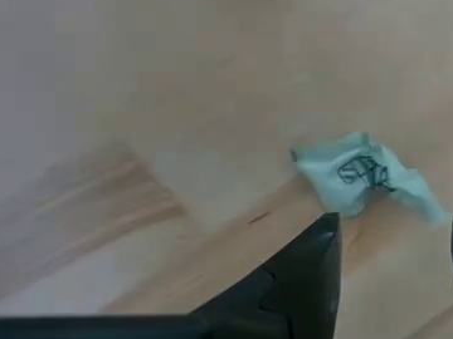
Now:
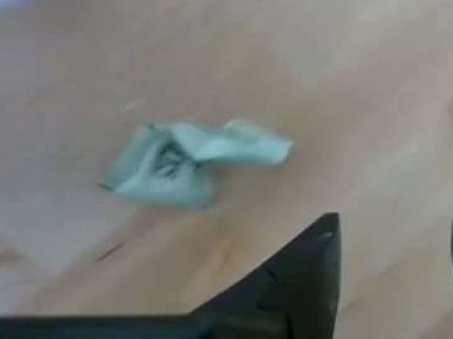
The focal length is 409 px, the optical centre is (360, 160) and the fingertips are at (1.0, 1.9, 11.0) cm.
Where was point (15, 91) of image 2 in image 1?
[209, 57]
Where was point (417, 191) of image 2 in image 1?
out of view
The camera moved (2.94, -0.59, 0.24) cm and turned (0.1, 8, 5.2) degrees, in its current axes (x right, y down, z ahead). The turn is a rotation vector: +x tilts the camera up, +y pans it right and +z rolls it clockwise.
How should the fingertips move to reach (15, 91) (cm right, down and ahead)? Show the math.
Match in image 1: (209, 57)
Lens distortion: small
Without the rotation = (209, 57) rotated by (-0.1, -8, -5.2) degrees = (131, 69)
Shift in x = 131 − 15 = 116 px
Pixels from centre = 131 − 360 = -229 px
Depth = (focal length × move right − pixels from centre × move ahead) / shift = (409 × 2.94 − (-229) × 0.24) / 116 = (1202.46 − (-54.96)) / 116 = 1257.42 / 116 = 10.8 cm
Right of the camera = (x − centre x) × depth / focal length = (15 − 360) × 10.8 / 409 = -9.1 cm
Down from the camera = (y − centre y) × depth / focal length = (91 − 160) × 10.8 / 409 = -1.8 cm
From the fingertips = (right, down, depth) − fingertips = (-9.1, -1.8, 10.8) − (1.0, 1.9, 11.0) = (-10.1, -3.7, -0.2) cm
Would closing now pinch that exact spot? no
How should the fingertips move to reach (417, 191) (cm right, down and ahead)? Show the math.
Match in image 1: out of view, so can't triangulate
Estimated depth ≈ 17.4 cm
Right of the camera = (x − centre x) × depth / focal length = (417 − 360) × 17.4 / 409 = 2.4 cm
Down from the camera = (y − centre y) × depth / focal length = (191 − 160) × 17.4 / 409 = 1.3 cm
From the fingertips = (right, down, depth) − fingertips = (2.4, 1.3, 17.4) − (1.0, 1.9, 11.0) = (1.4, -0.6, 6.4) cm
Would closing now pinch that exact spot? no
